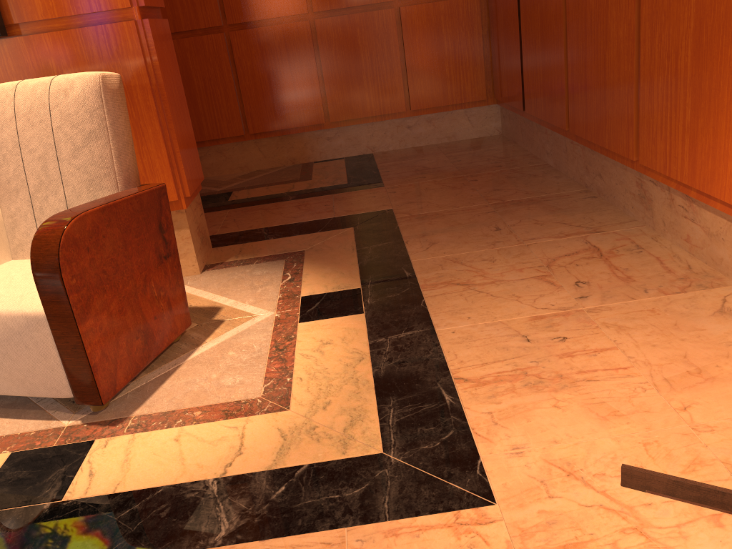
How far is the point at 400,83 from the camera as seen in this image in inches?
189

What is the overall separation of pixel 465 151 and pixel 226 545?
3668 millimetres

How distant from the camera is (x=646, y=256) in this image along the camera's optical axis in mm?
2448

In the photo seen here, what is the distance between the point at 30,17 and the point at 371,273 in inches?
66.8

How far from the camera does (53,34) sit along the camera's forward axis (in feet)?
8.30

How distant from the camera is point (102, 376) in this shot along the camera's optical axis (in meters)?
1.87

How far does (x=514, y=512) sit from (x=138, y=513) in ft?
2.82

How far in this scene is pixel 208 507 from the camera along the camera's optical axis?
1468mm

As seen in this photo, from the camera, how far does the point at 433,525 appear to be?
132 centimetres

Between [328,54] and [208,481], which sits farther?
[328,54]

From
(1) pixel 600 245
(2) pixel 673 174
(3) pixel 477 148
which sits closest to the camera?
(2) pixel 673 174

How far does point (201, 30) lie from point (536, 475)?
4.15 m

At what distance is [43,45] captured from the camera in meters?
2.54

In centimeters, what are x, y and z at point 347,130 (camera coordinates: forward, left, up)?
(495, 14, 93)

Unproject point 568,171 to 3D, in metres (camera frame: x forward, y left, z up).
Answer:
(3.63, -1.16, 0.44)

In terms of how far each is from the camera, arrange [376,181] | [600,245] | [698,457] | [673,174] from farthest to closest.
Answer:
[376,181], [600,245], [673,174], [698,457]

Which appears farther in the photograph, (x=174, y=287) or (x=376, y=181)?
(x=376, y=181)

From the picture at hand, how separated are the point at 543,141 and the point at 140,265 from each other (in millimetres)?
2789

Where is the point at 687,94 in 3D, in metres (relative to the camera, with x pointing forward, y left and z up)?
(2.19, -1.11, 0.53)

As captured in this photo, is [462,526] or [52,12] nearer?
[462,526]

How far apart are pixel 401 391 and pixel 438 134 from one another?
3482mm

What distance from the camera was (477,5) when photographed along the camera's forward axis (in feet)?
15.3

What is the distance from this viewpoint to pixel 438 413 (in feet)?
5.53
